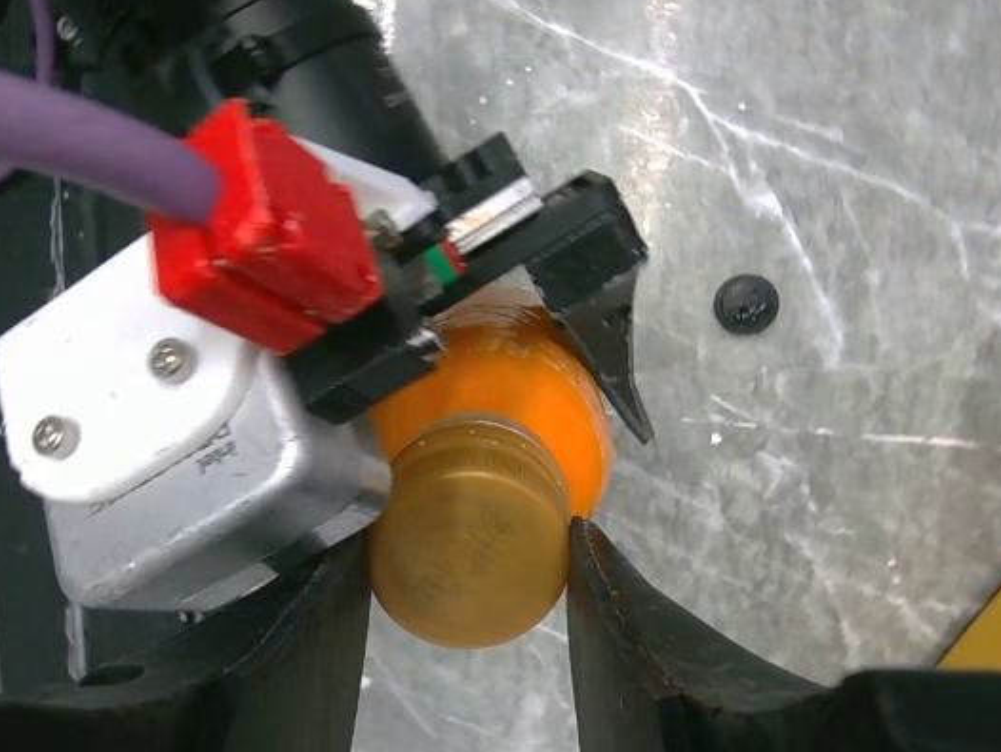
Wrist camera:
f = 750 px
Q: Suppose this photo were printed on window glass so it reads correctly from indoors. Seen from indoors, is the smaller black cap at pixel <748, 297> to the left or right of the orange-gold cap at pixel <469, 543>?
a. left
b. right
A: b.
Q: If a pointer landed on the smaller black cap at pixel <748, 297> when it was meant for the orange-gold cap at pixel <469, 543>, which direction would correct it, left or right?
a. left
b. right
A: a.
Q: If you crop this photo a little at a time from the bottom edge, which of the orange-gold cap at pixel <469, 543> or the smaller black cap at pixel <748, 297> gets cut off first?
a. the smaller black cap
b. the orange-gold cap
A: b.
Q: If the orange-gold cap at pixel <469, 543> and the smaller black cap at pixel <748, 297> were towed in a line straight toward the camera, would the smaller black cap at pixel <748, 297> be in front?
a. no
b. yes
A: a.
